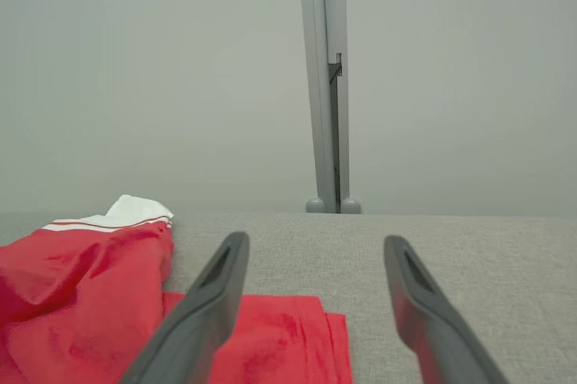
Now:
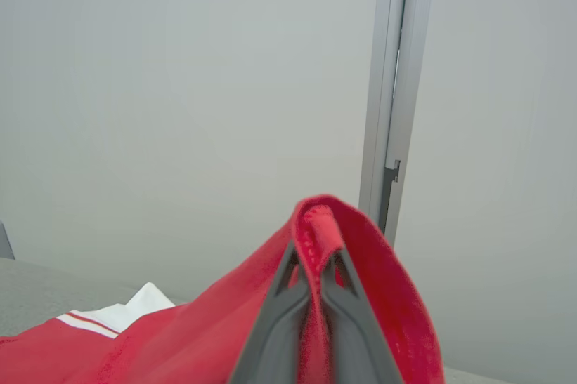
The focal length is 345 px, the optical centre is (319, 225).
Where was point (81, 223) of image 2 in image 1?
[42, 184]
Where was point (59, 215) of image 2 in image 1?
[17, 180]
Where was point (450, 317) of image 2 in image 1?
[409, 202]
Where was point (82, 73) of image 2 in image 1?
[9, 20]
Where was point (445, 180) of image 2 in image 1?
[385, 67]
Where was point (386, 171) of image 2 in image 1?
[330, 66]
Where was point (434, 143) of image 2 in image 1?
[369, 32]
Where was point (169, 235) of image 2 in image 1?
[134, 177]
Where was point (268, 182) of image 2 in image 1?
[220, 102]
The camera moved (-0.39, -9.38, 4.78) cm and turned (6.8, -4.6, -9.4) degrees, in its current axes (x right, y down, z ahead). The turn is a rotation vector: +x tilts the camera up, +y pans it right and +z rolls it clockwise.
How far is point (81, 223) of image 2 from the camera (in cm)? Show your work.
Match in image 1: (42, 184)
Lens distortion: too large to triangulate
Estimated depth: about 79.4 cm
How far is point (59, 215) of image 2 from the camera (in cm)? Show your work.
Match in image 1: (17, 180)
Lens distortion: too large to triangulate
Estimated depth: about 80.8 cm
